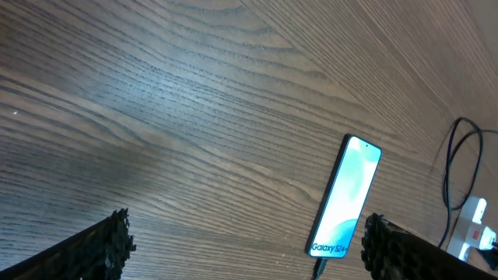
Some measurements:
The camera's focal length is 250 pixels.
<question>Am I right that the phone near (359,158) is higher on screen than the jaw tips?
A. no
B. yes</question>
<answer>B.</answer>
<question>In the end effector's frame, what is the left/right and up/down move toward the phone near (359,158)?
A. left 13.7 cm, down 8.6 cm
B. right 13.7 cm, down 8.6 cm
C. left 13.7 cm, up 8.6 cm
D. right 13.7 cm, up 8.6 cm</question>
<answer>B.</answer>
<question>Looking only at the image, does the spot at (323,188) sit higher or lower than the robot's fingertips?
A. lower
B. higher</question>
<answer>B.</answer>
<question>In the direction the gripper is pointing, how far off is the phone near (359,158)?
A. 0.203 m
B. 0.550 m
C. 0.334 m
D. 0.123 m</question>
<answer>A.</answer>
